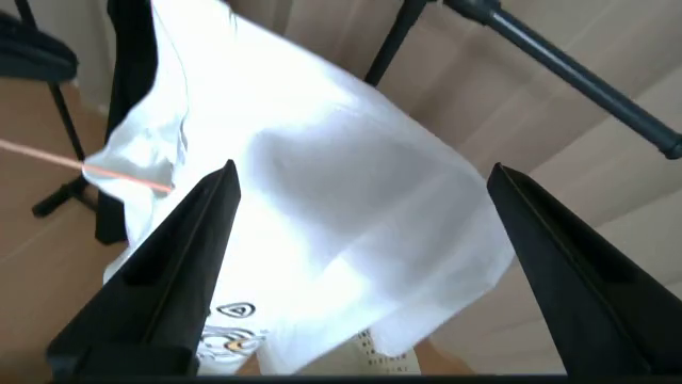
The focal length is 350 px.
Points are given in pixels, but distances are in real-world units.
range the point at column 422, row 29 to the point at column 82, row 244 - 1217 mm
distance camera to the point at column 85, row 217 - 1172 mm
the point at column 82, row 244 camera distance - 1126 mm
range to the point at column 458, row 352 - 1366 mm
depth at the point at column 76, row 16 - 1061 mm
